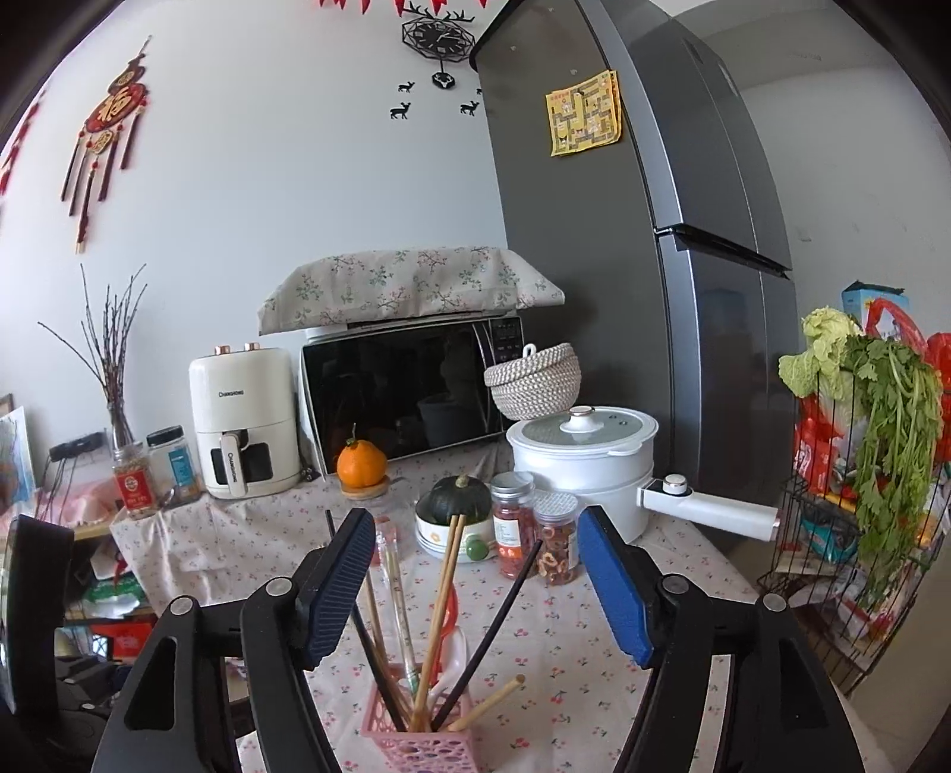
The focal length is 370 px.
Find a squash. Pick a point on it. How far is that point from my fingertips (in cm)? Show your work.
Where the fingertips would meet: at (482, 520), depth ≈ 12.9 cm
Squash: at (361, 462), depth ≈ 52.6 cm
Forward = object depth − fingertip depth = 52.6 − 12.9 = 39.7 cm
Right of the fingertips ≈ -17.6 cm
Down from the fingertips ≈ 2.9 cm
Total distance = √(forward² + right² + down²) = √(39.7² + (-17.6)² + 2.9²) = 43.5 cm
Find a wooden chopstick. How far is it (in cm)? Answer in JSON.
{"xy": [421, 715], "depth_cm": 20.7}
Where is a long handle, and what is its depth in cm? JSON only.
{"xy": [229, 439], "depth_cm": 53.5}
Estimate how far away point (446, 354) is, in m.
0.696
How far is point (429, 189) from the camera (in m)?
0.918
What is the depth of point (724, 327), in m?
0.605
